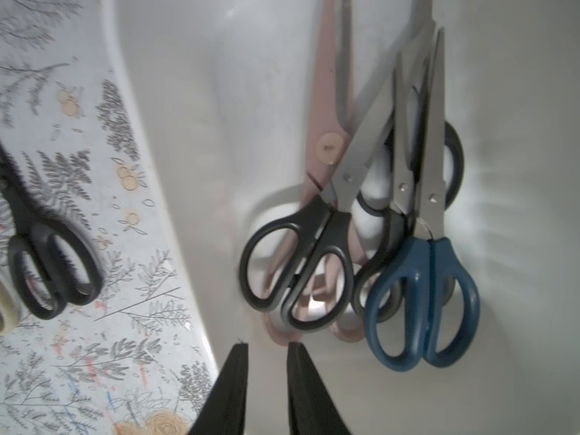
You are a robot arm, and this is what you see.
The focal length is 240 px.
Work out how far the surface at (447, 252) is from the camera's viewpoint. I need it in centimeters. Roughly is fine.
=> 14 centimeters.
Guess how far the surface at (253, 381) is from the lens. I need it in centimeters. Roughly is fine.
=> 13 centimeters.
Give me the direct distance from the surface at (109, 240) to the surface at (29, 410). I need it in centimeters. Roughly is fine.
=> 19 centimeters.
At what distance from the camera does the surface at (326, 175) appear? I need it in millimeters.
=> 147 millimeters.
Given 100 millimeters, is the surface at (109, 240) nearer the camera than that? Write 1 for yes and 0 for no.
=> 0
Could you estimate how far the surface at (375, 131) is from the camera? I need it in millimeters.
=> 139 millimeters.
